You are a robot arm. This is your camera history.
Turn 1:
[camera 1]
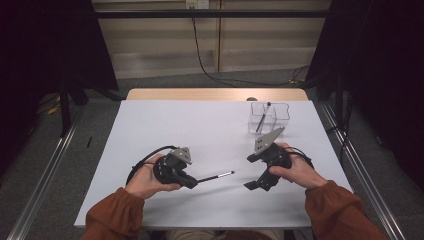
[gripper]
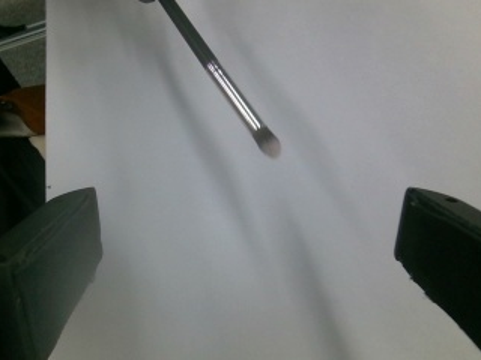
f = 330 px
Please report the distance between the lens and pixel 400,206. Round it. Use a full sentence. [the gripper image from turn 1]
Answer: Relative to the camera, pixel 400,206 sits at a depth of 18 cm.
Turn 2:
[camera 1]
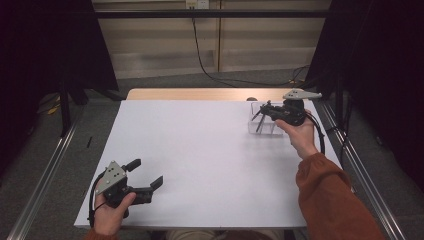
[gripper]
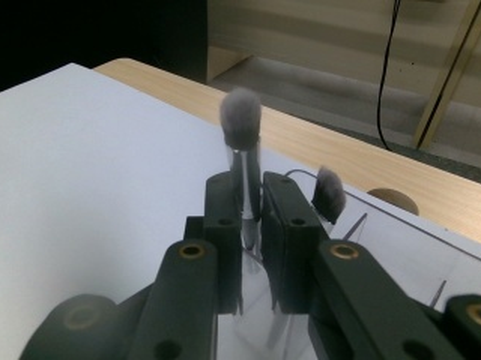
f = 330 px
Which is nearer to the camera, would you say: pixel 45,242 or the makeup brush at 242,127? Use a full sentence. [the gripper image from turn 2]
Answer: Between the makeup brush at 242,127 and pixel 45,242, the nearer to the camera turns out to be the makeup brush at 242,127.
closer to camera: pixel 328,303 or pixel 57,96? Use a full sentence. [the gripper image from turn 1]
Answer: From the camera's viewpoint, the closer of pixel 328,303 and pixel 57,96 is pixel 328,303.
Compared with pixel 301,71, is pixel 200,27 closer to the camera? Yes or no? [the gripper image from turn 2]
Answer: yes
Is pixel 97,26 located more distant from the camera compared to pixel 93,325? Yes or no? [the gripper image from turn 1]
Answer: yes
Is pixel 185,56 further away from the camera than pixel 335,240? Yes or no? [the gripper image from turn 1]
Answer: yes
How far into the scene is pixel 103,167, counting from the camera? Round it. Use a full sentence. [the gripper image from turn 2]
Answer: Along the camera's viewing axis, pixel 103,167 is 34 cm out.
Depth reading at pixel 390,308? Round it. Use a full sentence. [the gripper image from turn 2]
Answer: The range from the camera to pixel 390,308 is 5 cm.
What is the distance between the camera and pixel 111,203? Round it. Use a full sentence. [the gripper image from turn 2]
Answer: Pixel 111,203 lies at roughly 30 cm from the camera.
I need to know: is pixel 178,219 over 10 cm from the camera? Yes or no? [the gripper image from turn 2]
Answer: yes
